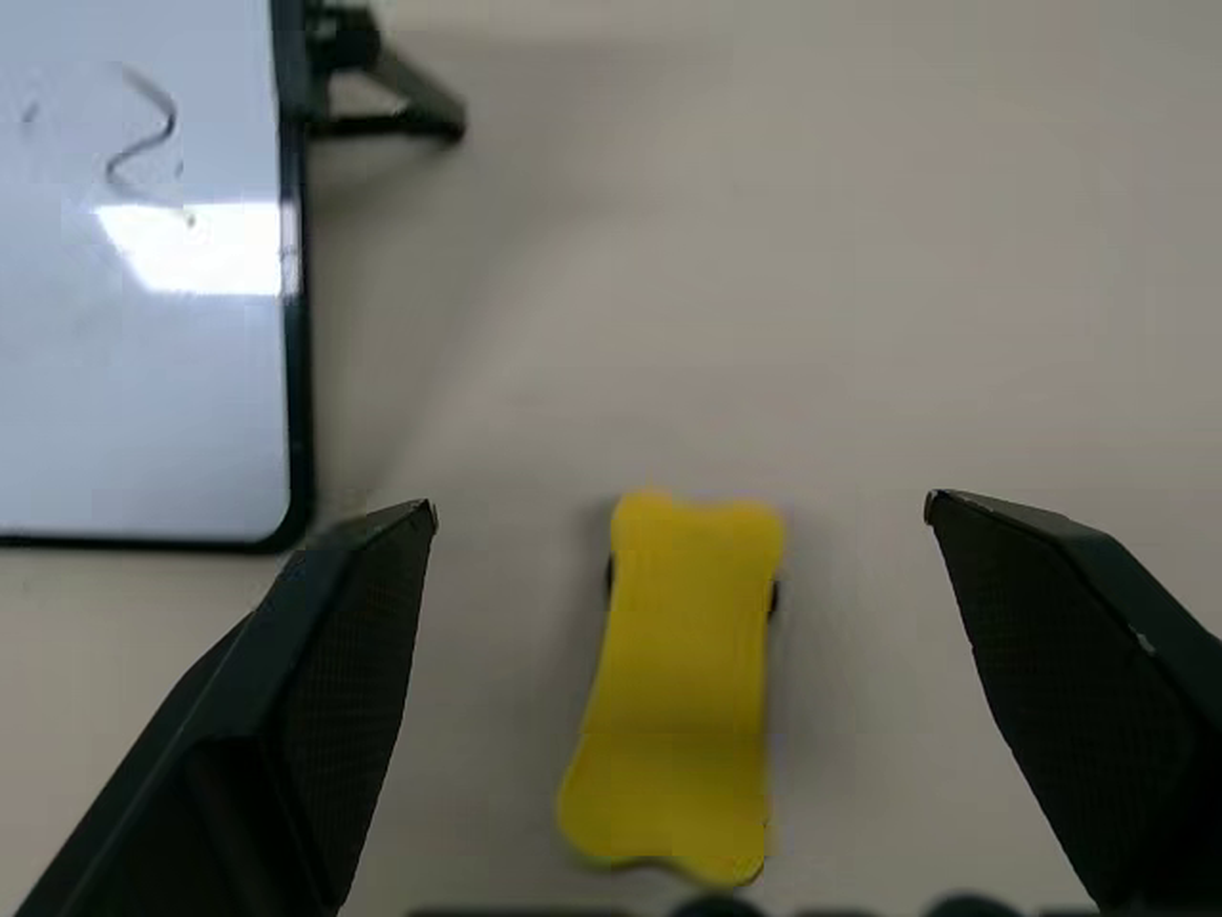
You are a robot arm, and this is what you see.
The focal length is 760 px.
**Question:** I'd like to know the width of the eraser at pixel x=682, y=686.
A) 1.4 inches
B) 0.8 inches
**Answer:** A

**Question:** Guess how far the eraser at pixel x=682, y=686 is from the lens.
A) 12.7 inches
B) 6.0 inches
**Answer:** B

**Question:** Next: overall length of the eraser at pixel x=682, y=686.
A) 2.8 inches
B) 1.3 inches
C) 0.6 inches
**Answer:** A

